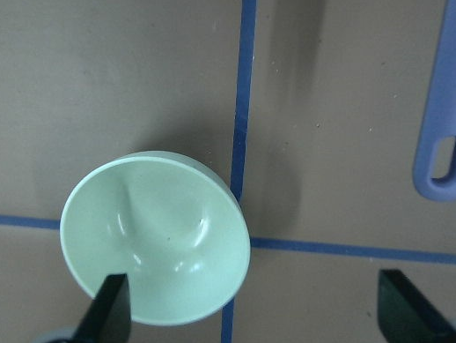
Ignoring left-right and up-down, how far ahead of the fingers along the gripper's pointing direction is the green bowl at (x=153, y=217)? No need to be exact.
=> 7 in.
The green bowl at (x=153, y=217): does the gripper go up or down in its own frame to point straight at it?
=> Down.
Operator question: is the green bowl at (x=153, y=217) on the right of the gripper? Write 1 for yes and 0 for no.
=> 0
